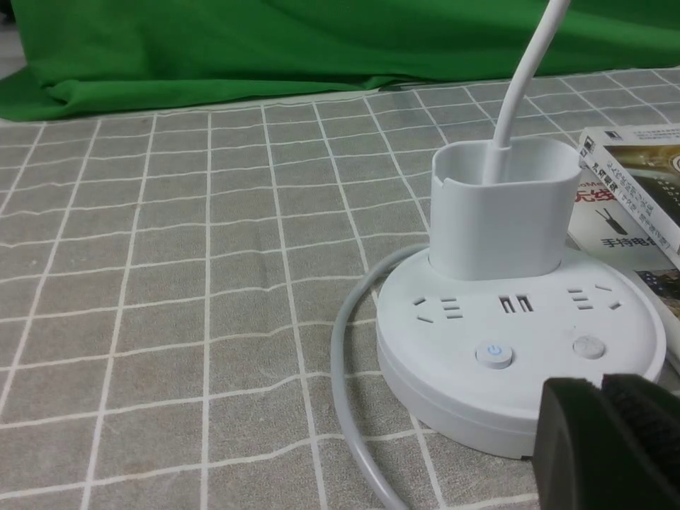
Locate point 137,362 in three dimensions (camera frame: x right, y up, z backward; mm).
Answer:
(-101, -54, -322)

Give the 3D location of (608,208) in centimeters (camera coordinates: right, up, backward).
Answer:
(17.3, 3.0, -41.0)

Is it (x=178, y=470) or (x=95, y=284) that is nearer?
(x=178, y=470)

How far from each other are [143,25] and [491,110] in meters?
0.322

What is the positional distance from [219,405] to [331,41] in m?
0.411

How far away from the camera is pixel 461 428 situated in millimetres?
267

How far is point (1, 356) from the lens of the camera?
1.086 ft

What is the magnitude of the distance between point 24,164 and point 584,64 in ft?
1.647

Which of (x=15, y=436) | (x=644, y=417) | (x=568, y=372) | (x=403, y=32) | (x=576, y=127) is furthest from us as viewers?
(x=403, y=32)

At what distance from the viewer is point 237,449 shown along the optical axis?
276 mm

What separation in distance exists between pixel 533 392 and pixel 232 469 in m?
0.128

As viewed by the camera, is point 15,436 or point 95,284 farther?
point 95,284

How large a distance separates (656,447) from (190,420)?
233 mm

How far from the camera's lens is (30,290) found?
0.376 meters

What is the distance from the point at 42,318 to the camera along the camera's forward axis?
0.354 metres

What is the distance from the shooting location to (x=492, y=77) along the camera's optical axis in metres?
0.610

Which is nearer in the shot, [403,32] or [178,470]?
[178,470]

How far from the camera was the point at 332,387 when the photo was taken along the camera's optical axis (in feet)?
0.936

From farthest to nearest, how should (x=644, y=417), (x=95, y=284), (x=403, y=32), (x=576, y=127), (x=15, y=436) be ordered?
(x=403, y=32) > (x=576, y=127) > (x=95, y=284) > (x=15, y=436) > (x=644, y=417)

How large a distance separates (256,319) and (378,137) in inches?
9.26

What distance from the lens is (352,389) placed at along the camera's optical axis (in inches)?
11.86

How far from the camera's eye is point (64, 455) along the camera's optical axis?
27.8cm

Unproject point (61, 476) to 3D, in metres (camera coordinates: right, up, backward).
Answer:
(-0.116, -0.093, -0.270)
